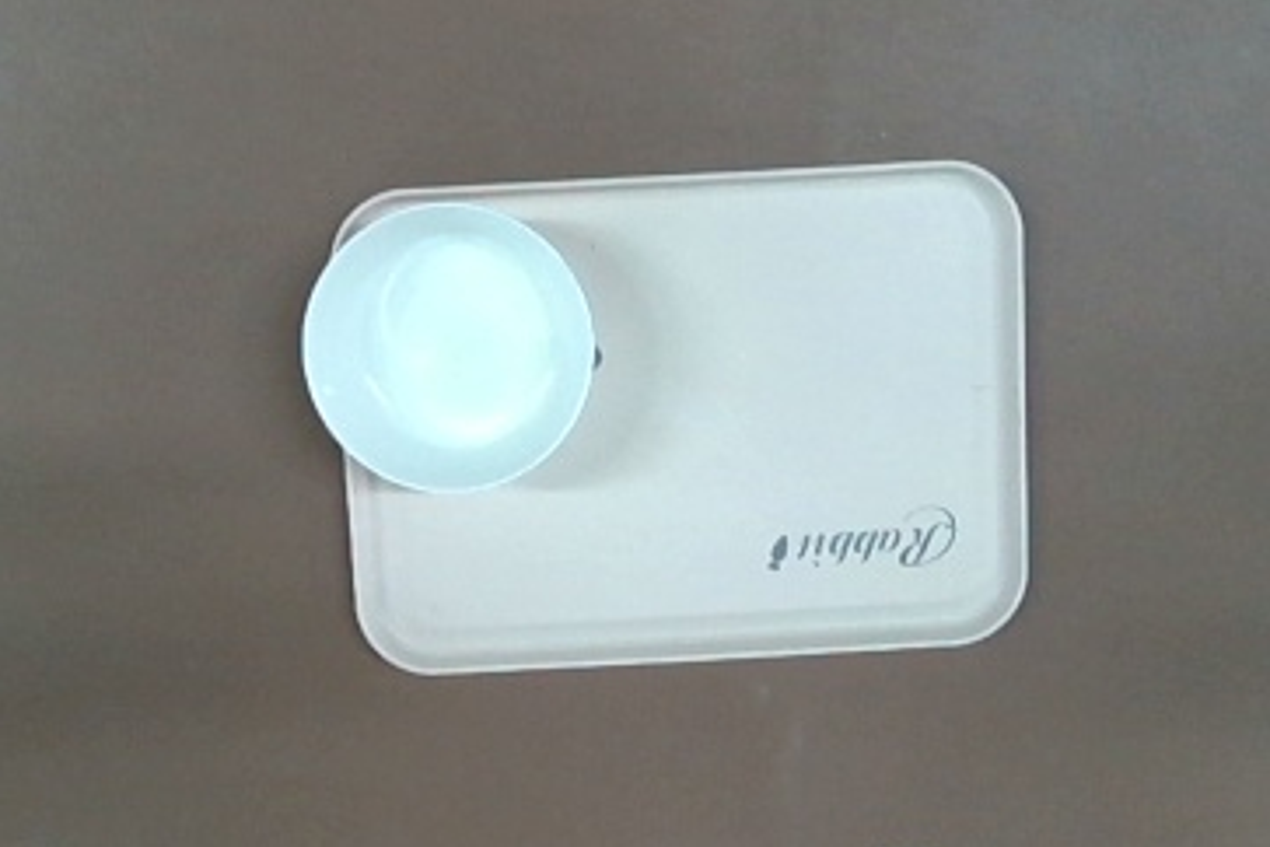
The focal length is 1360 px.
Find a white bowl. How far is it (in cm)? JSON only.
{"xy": [446, 330], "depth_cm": 59.3}
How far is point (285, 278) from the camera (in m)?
0.61
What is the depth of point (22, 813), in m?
0.64
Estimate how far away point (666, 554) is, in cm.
62.2
